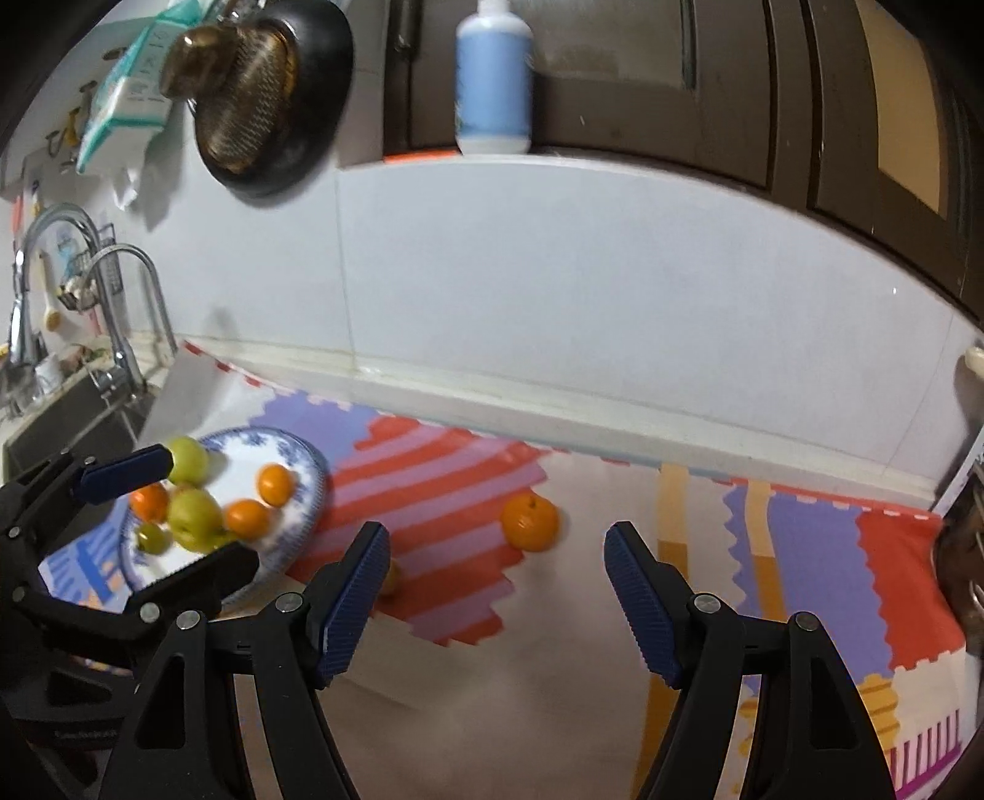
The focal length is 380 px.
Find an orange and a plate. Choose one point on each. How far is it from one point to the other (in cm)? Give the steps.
Orange: at (531, 520), depth ≈ 24.3 cm
Plate: at (237, 451), depth ≈ 31.5 cm
Gap across the image ≈ 28.5 cm
Depth gap = 31.5 - 24.3 = 7.2 cm
Straight-line distance = sqrt(gap across the image^2 + depth gap^2) = sqrt(28.5^2 + 7.2^2) = 29.4 cm
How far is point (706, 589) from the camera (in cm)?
22.4
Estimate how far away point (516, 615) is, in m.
0.216
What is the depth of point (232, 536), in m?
0.218
